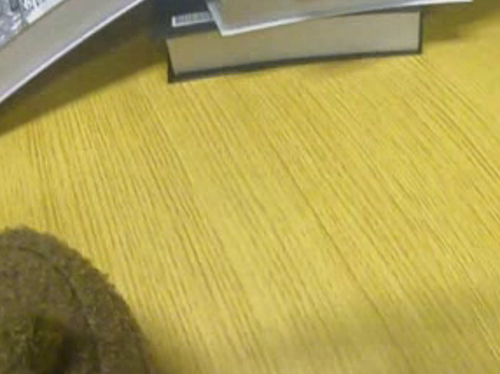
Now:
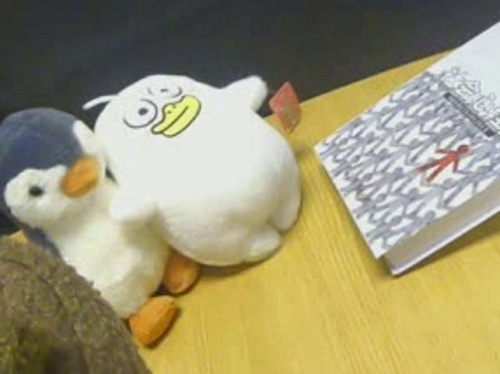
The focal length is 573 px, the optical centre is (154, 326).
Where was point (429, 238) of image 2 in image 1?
out of view
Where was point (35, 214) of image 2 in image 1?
out of view
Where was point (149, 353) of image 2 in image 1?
out of view
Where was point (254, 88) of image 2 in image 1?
out of view
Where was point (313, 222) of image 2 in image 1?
out of view
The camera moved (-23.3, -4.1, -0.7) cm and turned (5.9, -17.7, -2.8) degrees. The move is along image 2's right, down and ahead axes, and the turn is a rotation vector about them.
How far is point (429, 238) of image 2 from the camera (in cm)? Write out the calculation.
In image 1: out of view, so can't triangulate
Estimated depth ≈ 39.2 cm
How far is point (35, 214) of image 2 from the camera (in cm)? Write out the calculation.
In image 1: out of view, so can't triangulate
Estimated depth ≈ 42.8 cm
